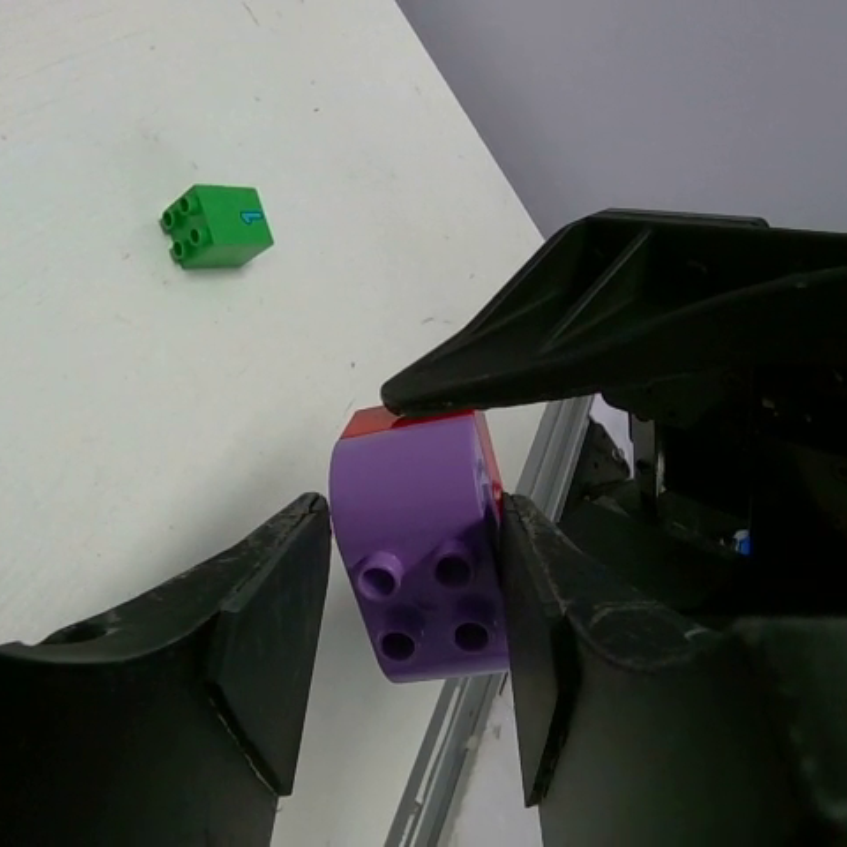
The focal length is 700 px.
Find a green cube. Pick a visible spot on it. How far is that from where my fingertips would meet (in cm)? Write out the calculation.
Where the fingertips would meet: pixel (411, 508), depth: about 14.9 cm
Green cube: pixel (216, 226), depth: about 34.0 cm
Ahead = object depth - fingertip depth = 34.0 - 14.9 = 19.1 cm
Right of the fingertips: about -10.3 cm
Down from the fingertips: about -11.7 cm
Total distance = sqrt(ahead^2 + right^2 + down^2) = sqrt(19.1^2 + (-10.3)^2 + (-11.7)^2) = 24.7 cm
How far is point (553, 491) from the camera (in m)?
0.579
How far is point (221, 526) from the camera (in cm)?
33.7
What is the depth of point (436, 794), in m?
0.400
